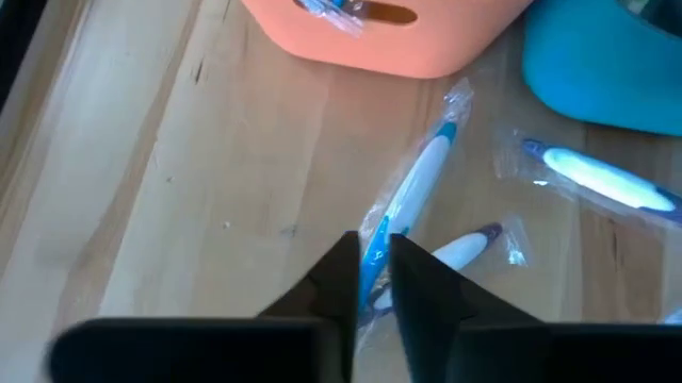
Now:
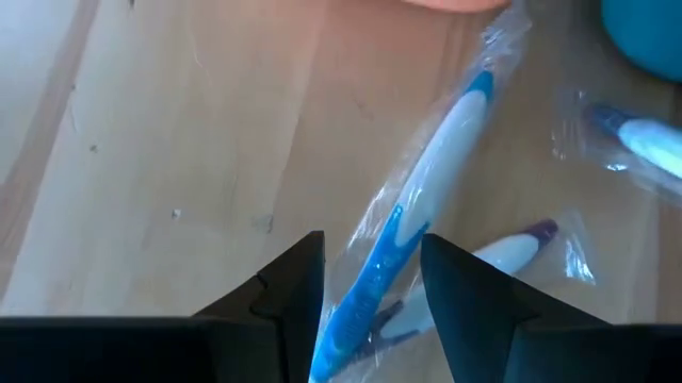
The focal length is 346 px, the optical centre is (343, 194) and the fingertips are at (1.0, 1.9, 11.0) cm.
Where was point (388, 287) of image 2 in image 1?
[380, 271]
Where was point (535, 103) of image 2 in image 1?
[483, 141]
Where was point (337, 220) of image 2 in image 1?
[343, 227]
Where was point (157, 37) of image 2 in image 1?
[214, 104]
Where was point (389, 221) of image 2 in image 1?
[380, 227]
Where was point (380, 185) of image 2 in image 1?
[372, 203]
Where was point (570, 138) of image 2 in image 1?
[506, 164]
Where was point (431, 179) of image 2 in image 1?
[409, 198]
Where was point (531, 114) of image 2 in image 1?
[480, 149]
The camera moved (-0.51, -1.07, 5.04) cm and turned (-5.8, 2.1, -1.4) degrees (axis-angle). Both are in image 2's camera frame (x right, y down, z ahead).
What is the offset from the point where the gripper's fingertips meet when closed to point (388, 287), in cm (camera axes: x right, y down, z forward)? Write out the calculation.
Match in image 1: (380, 271)
Lens distortion: small
Corrected for the turn = (380, 271) rotated by (5.8, -2.1, 1.4) degrees = (365, 235)
Parallax in y = 235 - 287 = -52 px
Pixels from centre = 235 - 194 = 41 px
Depth = (focal length * move down - pixels from centre * move ahead) / parallax = (346 * (-1.07) - 41 * 5.04) / (-52) = (-370.22 - 206.64) / (-52) = -576.86 / (-52) = 11.1 cm
Right of the camera = (x - centre x) * depth / focal length = (388 - 343) * 11.1 / 346 = 1.4 cm
Down from the camera = (y - centre y) * depth / focal length = (287 - 194) * 11.1 / 346 = 3.0 cm
Offset = (right, down, depth) - fingertips = (1.4, 3.0, 11.1) - (1.0, 1.9, 11.0) = (0.4, 1.1, 0.1) cm
Between the fingers? maybe
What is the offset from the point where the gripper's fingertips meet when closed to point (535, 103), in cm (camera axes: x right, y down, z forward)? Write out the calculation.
Match in image 1: (483, 141)
Lens distortion: small
Corrected for the turn = (483, 141) rotated by (5.8, -2.1, 1.4) degrees = (473, 109)
Parallax in x = 473 - 535 = -62 px
Pixels from centre = 473 - 343 = 130 px
Depth = (focal length * move right - pixels from centre * move ahead) / parallax = (346 * (-0.51) - 130 * 5.04) / (-62) = (-176.46 - 655.2) / (-62) = -831.66 / (-62) = 13.4 cm
Right of the camera = (x - centre x) * depth / focal length = (535 - 343) * 13.4 / 346 = 7.4 cm
Down from the camera = (y - centre y) * depth / focal length = (103 - 194) * 13.4 / 346 = -3.5 cm
Offset = (right, down, depth) - fingertips = (7.4, -3.5, 13.4) - (1.0, 1.9, 11.0) = (6.4, -5.4, 2.4) cm
Between the fingers? no
